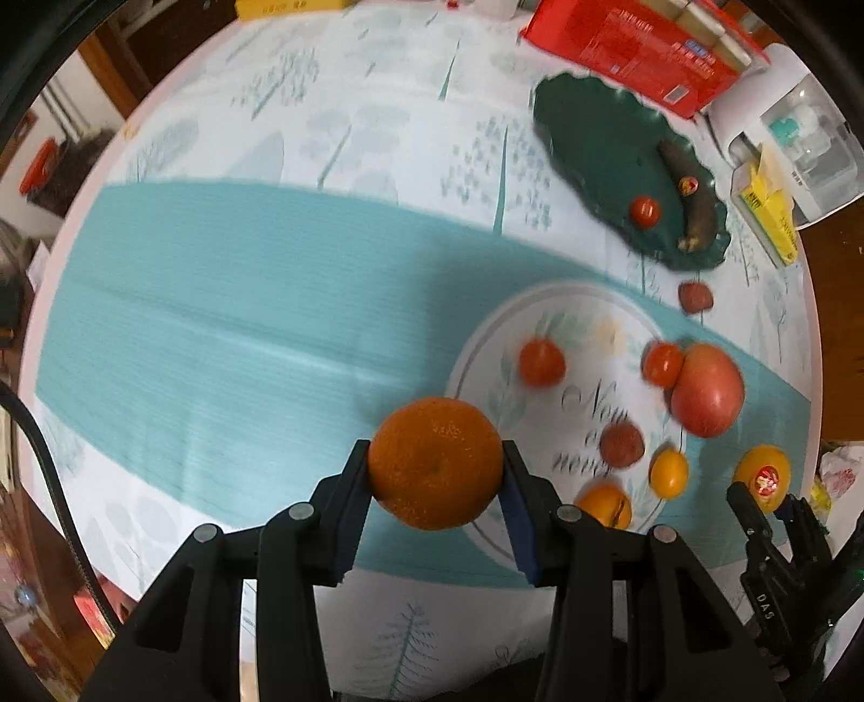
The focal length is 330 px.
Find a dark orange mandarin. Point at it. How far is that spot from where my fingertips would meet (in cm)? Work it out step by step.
Where the fingertips would meet: at (429, 452), depth ≈ 13.1 cm
Dark orange mandarin: at (435, 468), depth ≈ 9.5 cm
Ahead = object depth - fingertip depth = 9.5 - 13.1 = -3.6 cm
Right of the fingertips ≈ 0.2 cm
Down from the fingertips ≈ -0.5 cm
Total distance = √(ahead² + right² + down²) = √((-3.6)² + 0.2² + (-0.5)²) = 3.6 cm
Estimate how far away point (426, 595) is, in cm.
16.5
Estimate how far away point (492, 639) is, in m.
0.164
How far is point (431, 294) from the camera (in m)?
0.188
